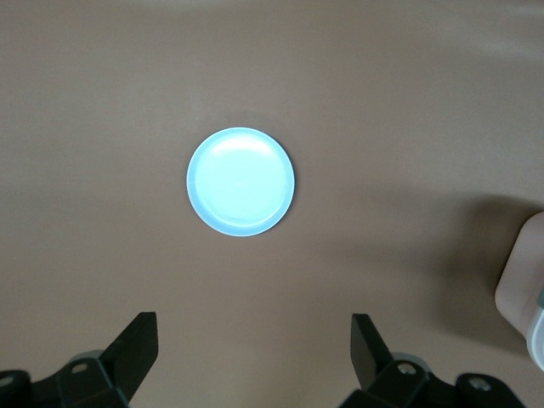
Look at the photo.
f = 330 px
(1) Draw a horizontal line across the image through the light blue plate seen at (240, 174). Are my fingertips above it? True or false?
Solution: False.
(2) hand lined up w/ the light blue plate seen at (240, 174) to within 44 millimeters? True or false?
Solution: False.
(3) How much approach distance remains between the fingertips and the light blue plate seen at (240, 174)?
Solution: 412 millimeters.
